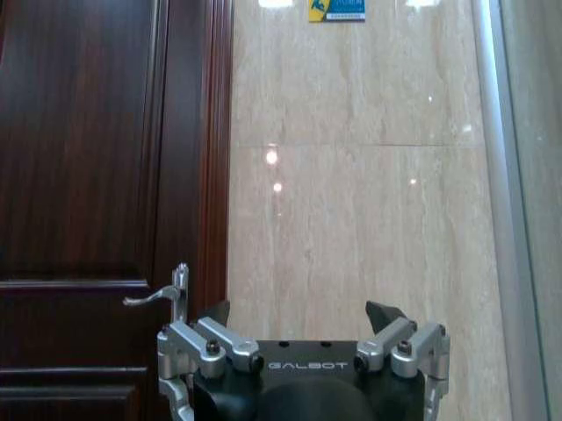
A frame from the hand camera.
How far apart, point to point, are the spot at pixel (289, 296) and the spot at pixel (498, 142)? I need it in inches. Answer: 17.4 in
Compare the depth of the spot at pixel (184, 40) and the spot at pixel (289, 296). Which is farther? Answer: the spot at pixel (184, 40)
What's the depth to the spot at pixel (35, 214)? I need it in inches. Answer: 25.4 in
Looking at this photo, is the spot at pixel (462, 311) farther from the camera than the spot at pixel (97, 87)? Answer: no
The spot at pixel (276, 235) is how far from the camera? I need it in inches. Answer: 20.9 in
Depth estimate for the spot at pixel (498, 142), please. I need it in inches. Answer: 20.7 in
